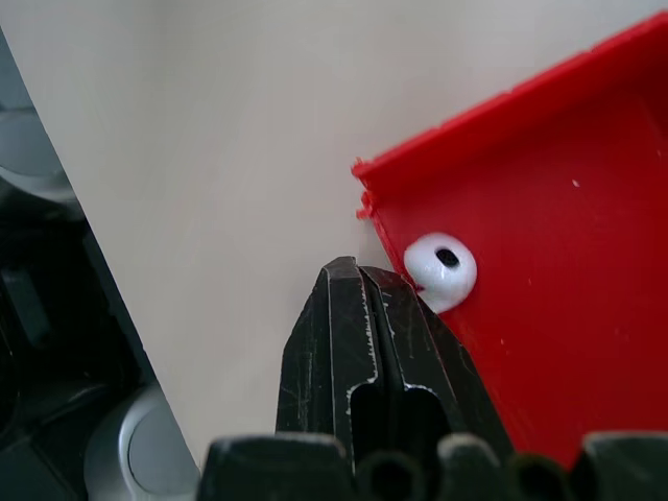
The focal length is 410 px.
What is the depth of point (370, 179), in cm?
8.4
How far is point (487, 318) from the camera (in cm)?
10.4
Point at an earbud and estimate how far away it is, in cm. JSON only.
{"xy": [439, 268], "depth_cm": 9.6}
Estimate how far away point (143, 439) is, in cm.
25.6
